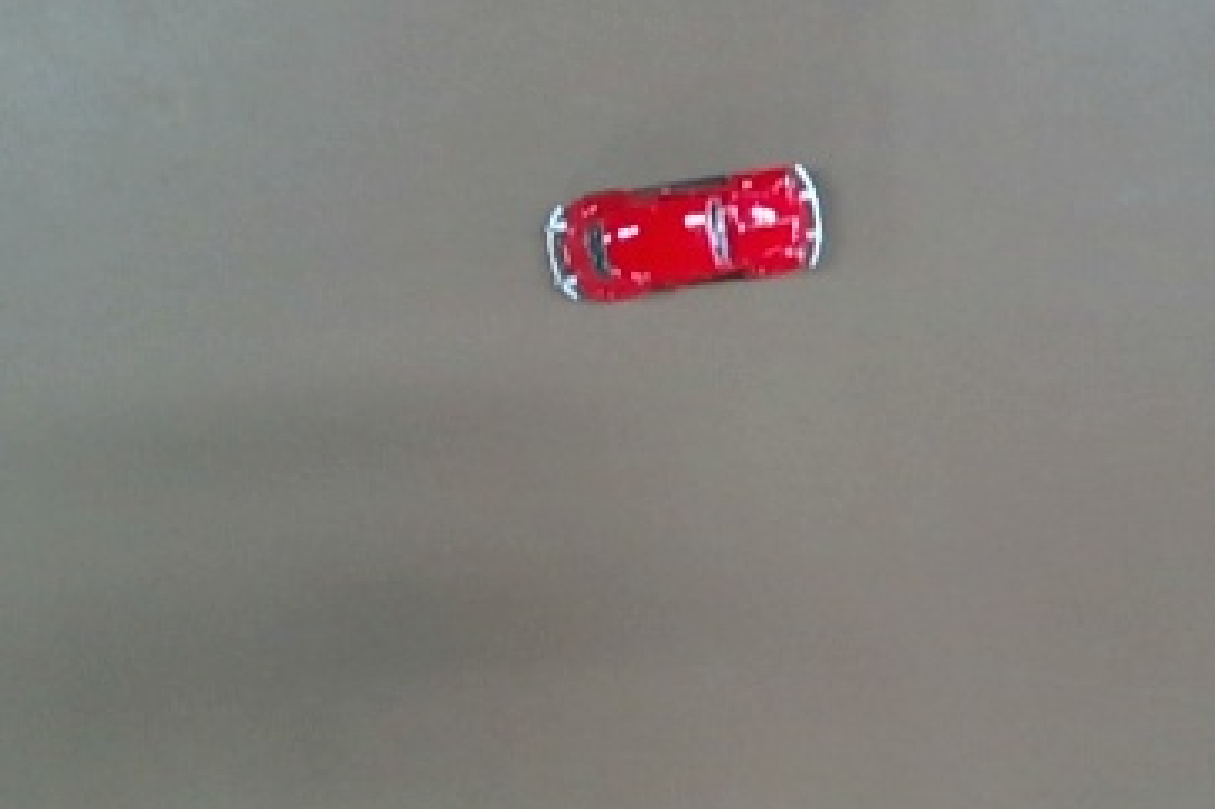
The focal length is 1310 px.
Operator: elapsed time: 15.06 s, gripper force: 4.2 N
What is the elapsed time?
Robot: 15.06 s
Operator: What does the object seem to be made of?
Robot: It seems to be made of shiny painted metal or plastic.
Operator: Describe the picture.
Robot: A red toy car with silvery bumpers sits on a plain grey-brown surface, seen from above.
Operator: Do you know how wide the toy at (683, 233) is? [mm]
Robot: 42
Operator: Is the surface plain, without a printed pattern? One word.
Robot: Yes
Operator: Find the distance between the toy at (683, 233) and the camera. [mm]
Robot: 543
